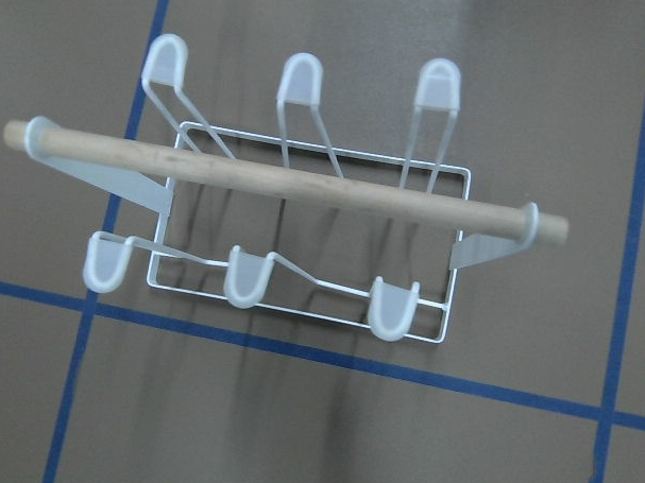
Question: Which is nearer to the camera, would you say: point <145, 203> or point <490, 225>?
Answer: Point <145, 203> and point <490, 225> differ in depth, and the closer of them is point <490, 225>.

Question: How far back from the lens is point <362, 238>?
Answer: Point <362, 238> appears at a camera distance of 37.6 centimeters.

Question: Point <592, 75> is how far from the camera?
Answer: From the viewpoint of this photo, point <592, 75> is 37.8 centimeters away.

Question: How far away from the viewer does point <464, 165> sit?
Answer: From the lens, point <464, 165> is about 37.8 centimeters away.

